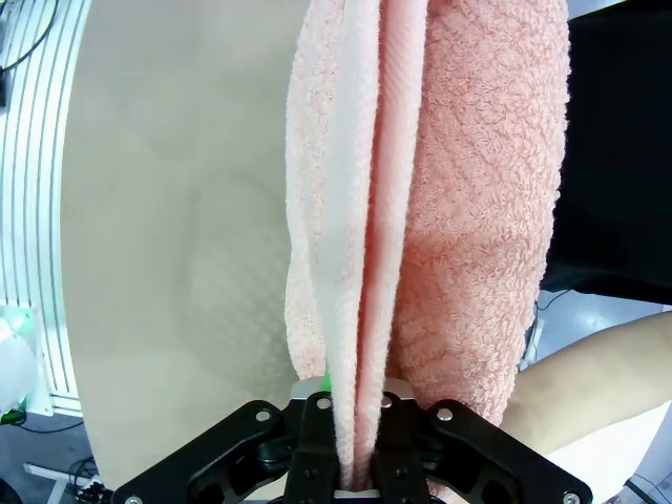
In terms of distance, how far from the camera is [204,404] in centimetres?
52.8

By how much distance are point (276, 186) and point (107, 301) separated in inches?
11.20

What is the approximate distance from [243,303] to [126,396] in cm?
24.3

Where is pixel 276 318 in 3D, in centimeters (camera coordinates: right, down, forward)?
(-8.6, 8.3, 52.6)

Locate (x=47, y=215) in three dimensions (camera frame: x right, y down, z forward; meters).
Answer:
(-0.506, -0.077, 0.524)

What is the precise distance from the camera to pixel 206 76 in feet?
1.398

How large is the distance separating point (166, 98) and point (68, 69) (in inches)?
10.92

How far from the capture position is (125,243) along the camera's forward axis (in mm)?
448

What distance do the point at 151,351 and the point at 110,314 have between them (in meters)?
0.079

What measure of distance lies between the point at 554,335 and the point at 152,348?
212.3 centimetres

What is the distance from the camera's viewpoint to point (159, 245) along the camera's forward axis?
46.1cm

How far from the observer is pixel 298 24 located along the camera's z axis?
1.439 ft

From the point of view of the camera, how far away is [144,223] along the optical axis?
0.449 meters

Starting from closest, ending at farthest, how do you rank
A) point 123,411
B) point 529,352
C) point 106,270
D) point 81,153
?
1. point 81,153
2. point 106,270
3. point 123,411
4. point 529,352

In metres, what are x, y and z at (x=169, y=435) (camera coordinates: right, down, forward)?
(-0.270, 0.282, 0.525)

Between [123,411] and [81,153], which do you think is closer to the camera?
[81,153]

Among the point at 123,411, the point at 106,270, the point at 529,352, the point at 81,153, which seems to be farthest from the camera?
the point at 529,352

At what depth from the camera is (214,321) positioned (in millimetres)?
504

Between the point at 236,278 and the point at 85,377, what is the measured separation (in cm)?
29.2

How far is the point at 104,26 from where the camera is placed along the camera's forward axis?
0.368m

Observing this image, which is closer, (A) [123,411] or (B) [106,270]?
(B) [106,270]

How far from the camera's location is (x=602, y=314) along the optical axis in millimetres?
2035
